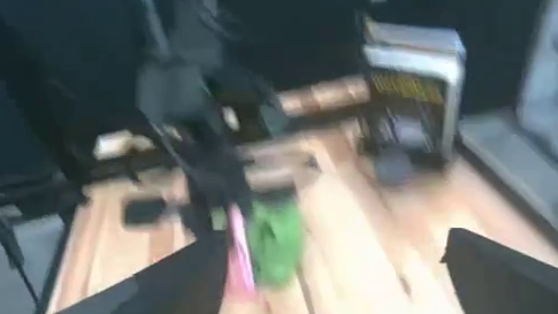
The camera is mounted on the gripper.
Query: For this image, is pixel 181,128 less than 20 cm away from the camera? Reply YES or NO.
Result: NO
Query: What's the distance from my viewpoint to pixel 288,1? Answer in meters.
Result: 0.875 m, roughly.
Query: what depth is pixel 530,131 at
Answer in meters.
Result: Maybe 1.988 m.
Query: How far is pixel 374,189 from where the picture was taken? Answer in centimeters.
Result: The camera is 65.5 cm from pixel 374,189.
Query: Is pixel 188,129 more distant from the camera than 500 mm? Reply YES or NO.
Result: NO
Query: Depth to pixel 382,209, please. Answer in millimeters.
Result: Depth: 610 mm.
